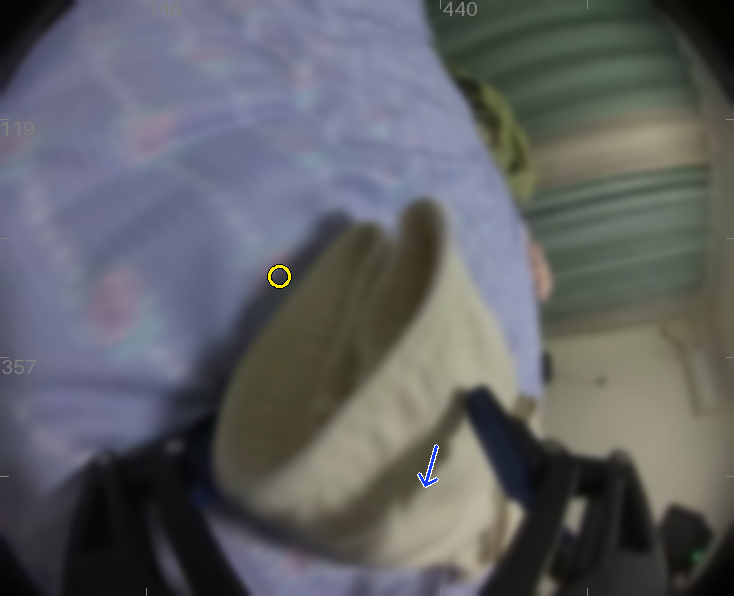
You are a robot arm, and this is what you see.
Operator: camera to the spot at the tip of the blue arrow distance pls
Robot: 0.091 meters
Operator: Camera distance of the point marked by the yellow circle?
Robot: 0.101 meters
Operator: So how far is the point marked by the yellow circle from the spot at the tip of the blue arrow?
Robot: 0.097 meters
